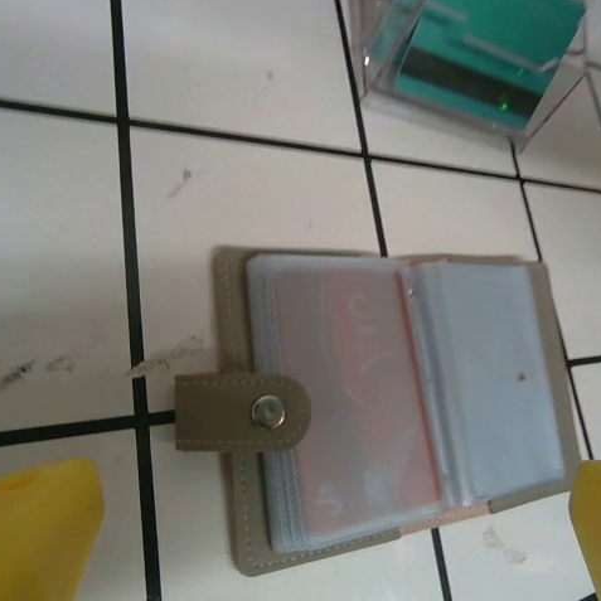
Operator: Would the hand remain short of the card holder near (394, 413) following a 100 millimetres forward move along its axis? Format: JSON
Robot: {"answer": false}
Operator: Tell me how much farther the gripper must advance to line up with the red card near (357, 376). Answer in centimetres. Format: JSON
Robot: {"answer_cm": 7.4}
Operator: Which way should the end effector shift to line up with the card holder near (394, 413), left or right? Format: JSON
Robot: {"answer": "right"}
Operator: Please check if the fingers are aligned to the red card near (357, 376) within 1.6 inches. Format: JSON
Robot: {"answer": true}
